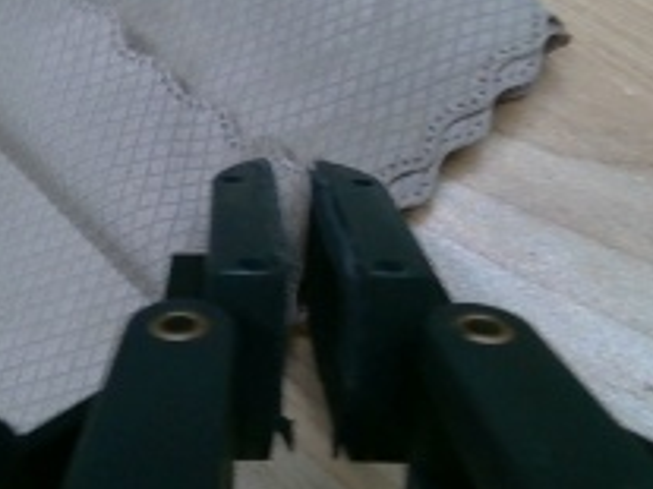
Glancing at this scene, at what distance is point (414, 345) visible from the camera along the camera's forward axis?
7.7cm

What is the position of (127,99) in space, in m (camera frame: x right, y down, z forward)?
(-0.036, -0.026, 0.118)

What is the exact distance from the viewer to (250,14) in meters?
0.128

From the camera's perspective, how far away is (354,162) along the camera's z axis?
0.359 ft

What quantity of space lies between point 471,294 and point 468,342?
0.047 meters

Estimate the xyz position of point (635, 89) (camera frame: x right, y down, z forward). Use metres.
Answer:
(0.055, -0.028, 0.129)

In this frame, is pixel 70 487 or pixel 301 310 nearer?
pixel 70 487

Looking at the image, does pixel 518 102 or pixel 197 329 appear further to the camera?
pixel 518 102

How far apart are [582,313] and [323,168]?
1.85 inches

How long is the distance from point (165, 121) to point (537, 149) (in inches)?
2.57

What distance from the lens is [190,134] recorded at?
0.373 ft

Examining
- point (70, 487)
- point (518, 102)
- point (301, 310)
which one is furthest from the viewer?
point (518, 102)

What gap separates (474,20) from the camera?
114 mm

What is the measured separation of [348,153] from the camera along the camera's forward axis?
11.1cm

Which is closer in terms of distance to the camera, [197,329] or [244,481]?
[197,329]

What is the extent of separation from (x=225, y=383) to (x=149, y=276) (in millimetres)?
44

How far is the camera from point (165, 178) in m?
0.109

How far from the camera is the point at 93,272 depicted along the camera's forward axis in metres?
0.104

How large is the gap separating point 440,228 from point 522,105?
25 millimetres

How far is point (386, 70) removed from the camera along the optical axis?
115 millimetres

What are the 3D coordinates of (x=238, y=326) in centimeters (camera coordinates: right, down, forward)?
(-1.0, 0.9, 7.6)

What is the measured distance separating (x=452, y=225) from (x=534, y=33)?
3.4 cm

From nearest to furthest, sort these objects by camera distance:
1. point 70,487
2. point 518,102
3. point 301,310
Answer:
point 70,487 < point 301,310 < point 518,102
